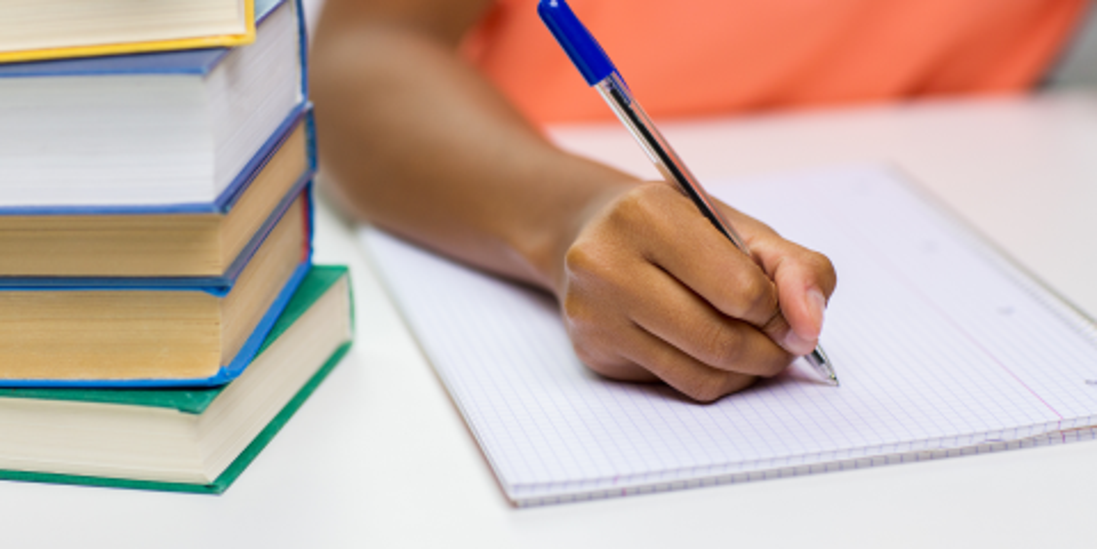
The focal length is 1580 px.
Query: What's the z-distance of the pen barrel at (663, 154) from the camera (centimeters)? Digits only.
Result: 47.6
Query: From where the camera sits, does point (766, 387) lie nearer than point (103, 101)?
Result: no
Query: What's the depth to point (487, 412) (centimeters)? Digits only.
Result: 48.0
